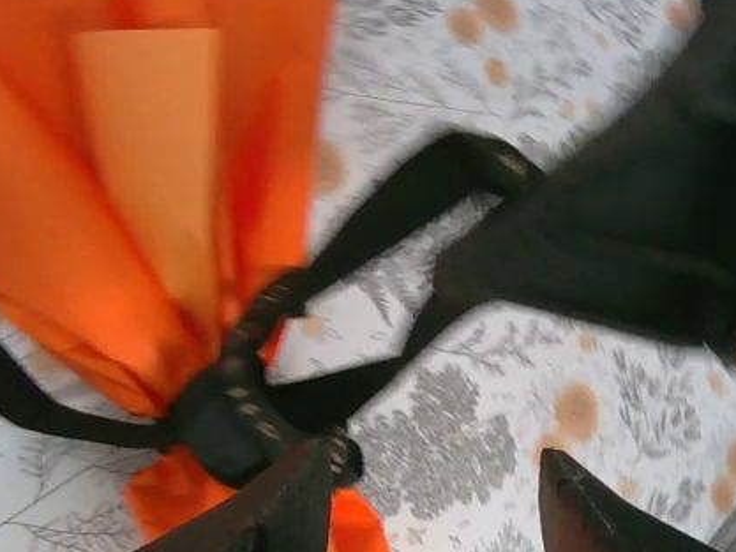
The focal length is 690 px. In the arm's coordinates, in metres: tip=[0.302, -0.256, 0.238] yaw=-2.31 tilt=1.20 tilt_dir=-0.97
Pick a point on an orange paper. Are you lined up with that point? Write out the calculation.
Orange paper: at (39, 69)
Spot straight below the gripper: (204, 515)
Gap right in the picture ~ -0.097 m
Gap up in the picture ~ 0.170 m
Picture right, in the arm's axes = (cos(yaw), sin(yaw)) = (cos(-2.31), sin(-2.31)) = (-0.674, -0.739)
Picture up, in the arm's axes = (-sin(yaw), cos(yaw)) = (0.739, -0.674)
Move = gap right * picture right + gap up * picture up = -0.097 * (-0.674, -0.739) + 0.170 * (0.739, -0.674) = (0.191, -0.043) m
New position = tip + move = (0.302, -0.256) + (0.191, -0.043) = (0.493, -0.299) m
Length of the move = sqrt(0.191**2 + (-0.043)**2) = 0.196 m
Lined up (within 0.02 m)? 0.196 >= 0.02, so no
